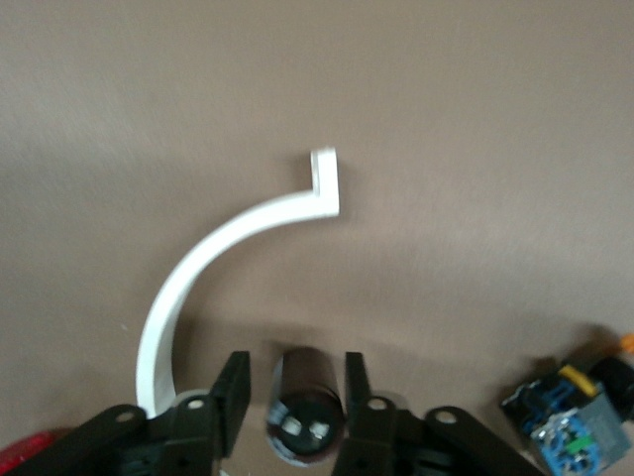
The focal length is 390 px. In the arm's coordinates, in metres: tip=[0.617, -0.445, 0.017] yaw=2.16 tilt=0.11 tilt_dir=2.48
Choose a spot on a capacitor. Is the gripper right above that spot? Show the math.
Capacitor: at (307, 397)
Spot straight below the gripper: (296, 387)
Offset right in the image: about 0.003 m
Offset up in the image: about 0.010 m, ignoring height (the point only appears below the landing spot because of the viewpoint)
Image right, in the arm's axes = (cos(yaw), sin(yaw)) = (cos(2.16), sin(2.16)) = (-0.556, 0.831)
Image up, in the arm's axes = (-sin(yaw), cos(yaw)) = (-0.831, -0.556)
Move = offset right * image right + offset up * image up = 0.003 * (-0.556, 0.831) + 0.010 * (-0.831, -0.556) = (-0.010, -0.003) m
Goal = tip + move = (0.617, -0.445) + (-0.010, -0.003) = (0.607, -0.448) m
Length of the move = sqrt((-0.010)^2 + (-0.003)^2) = 0.010 m
Lined up (within 0.02 m)? 0.010 < 0.02, so yes
